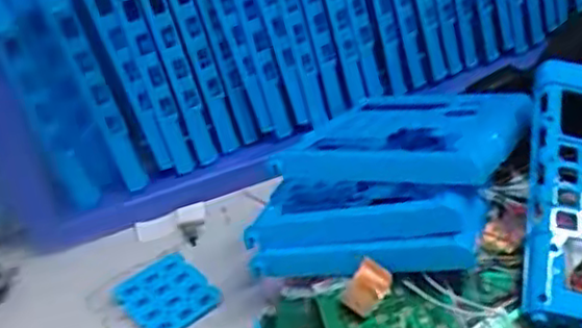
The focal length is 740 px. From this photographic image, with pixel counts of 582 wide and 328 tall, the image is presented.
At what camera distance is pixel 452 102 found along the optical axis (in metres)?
0.515

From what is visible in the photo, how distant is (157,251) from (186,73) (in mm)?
128

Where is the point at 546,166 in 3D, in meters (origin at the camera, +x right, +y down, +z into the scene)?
(0.144, 0.001, 0.408)

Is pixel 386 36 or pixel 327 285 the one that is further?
pixel 386 36

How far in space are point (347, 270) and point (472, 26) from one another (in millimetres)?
278

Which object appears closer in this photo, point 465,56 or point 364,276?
point 364,276

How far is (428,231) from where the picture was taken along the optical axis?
40.2 centimetres

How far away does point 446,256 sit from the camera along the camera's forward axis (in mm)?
393

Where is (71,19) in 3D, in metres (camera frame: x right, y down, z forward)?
(-0.136, -0.090, 0.469)

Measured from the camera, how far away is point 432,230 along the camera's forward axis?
1.318ft

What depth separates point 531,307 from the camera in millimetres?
372

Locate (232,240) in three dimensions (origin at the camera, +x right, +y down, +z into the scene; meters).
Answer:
(-0.042, 0.054, 0.534)

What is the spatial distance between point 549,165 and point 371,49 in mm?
207

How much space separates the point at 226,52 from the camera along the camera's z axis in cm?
53.3

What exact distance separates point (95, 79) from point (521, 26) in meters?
0.351

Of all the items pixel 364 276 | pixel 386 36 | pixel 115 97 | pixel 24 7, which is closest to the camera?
pixel 364 276

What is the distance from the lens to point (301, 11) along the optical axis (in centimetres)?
53.1

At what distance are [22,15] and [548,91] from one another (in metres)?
0.318

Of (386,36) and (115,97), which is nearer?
(115,97)

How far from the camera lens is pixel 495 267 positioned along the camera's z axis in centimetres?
41.0

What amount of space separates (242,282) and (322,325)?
0.106 meters

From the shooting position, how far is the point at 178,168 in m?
0.551

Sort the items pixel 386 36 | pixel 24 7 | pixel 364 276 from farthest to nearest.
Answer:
1. pixel 386 36
2. pixel 24 7
3. pixel 364 276
